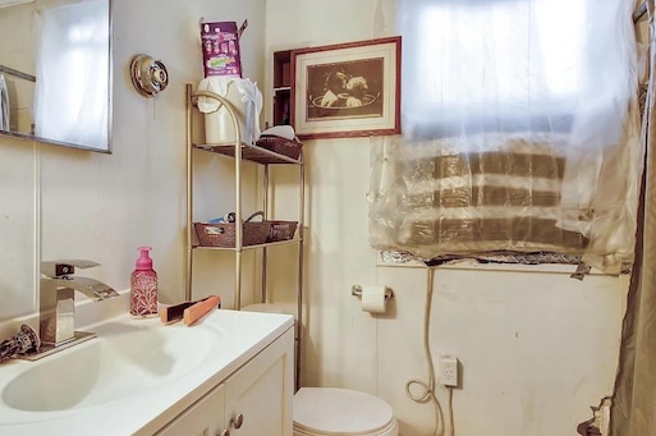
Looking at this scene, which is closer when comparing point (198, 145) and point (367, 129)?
point (198, 145)

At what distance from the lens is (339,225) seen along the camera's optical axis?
5.68ft

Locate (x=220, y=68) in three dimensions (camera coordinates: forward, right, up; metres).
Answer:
(1.22, -0.36, 0.50)

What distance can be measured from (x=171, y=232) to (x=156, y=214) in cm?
9

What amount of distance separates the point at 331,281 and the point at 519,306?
795 millimetres

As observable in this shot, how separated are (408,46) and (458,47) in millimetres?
208

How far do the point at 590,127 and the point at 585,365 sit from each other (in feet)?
3.03

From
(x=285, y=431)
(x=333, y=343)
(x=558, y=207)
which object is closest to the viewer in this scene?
(x=285, y=431)

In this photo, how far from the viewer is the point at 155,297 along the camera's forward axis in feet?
3.24

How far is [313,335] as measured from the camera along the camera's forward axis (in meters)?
1.79

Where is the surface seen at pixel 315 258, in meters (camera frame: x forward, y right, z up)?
(1.77, -0.06, -0.19)

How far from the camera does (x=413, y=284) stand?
1.64 m

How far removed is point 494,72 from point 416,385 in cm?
136

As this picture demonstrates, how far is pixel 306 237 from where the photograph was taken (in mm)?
1773

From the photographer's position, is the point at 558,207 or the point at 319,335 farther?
the point at 319,335

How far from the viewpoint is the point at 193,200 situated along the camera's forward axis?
128 centimetres

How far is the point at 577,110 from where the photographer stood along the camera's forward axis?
141 cm

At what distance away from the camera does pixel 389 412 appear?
1.35m

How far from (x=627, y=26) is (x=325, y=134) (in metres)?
1.23

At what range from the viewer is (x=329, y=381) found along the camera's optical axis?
1.78 meters

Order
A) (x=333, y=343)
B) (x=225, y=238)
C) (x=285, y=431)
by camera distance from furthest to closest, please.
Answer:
1. (x=333, y=343)
2. (x=225, y=238)
3. (x=285, y=431)

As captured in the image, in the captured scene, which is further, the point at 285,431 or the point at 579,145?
the point at 579,145

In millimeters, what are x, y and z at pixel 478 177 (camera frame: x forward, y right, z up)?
(1492, 608, 168)
